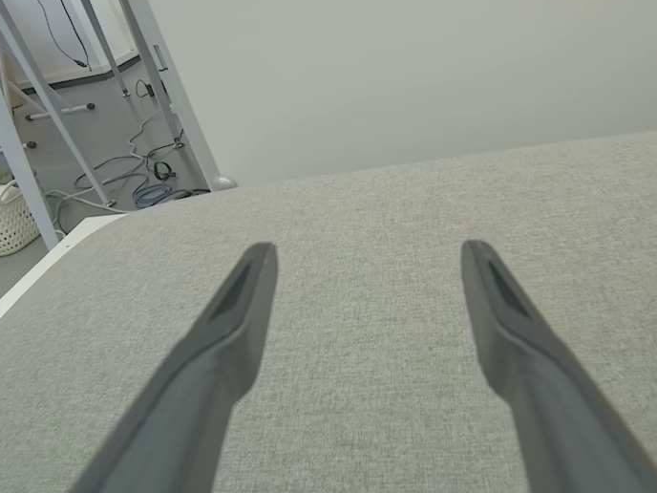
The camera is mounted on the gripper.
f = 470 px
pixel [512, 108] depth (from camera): 58.1 centimetres
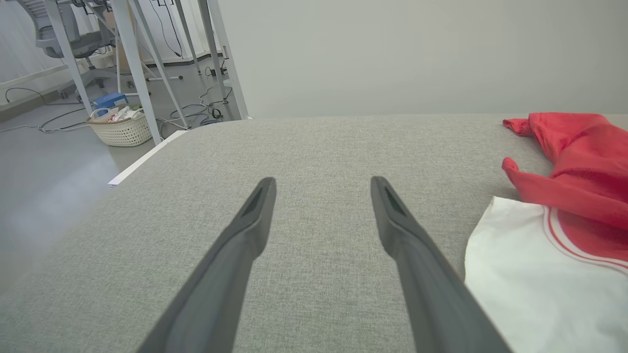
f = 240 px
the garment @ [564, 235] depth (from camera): 18.9 centimetres
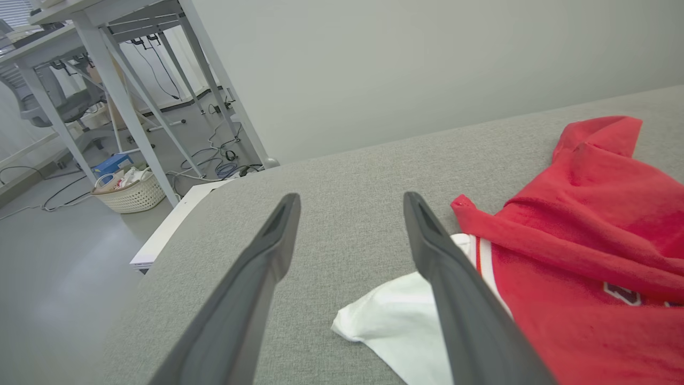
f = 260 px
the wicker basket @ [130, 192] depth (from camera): 112.4 centimetres
